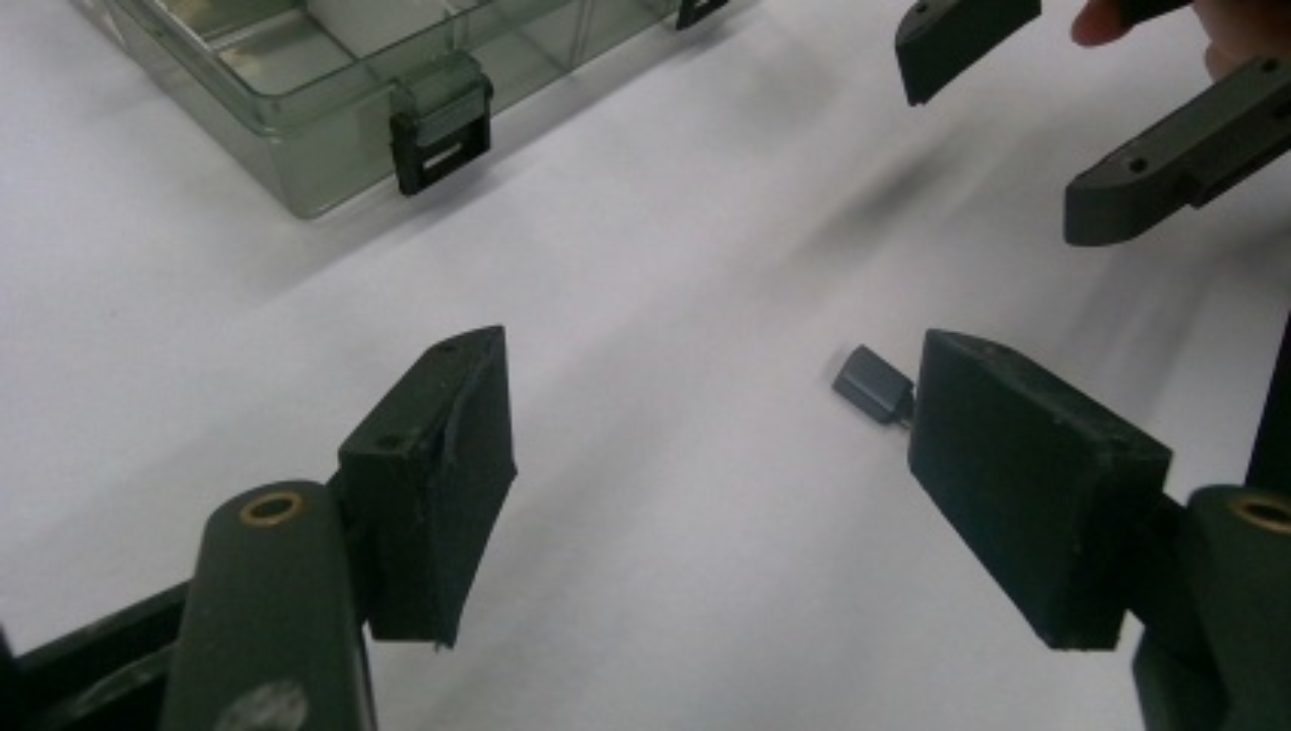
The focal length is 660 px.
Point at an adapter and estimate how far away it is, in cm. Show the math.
Position in the image: (872, 382)
Edges: (862, 409), (893, 367)
Apparent size = sqrt((893 - 862)^2 + (409 - 367)^2) = 52 px
Physical size ≈ 1.4 cm
Depth = focal length * physical size / apparent size = 660 * 1.4 / 52 = 17.8 cm
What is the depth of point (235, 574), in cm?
6.0
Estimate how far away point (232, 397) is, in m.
0.140
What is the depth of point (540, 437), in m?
0.153
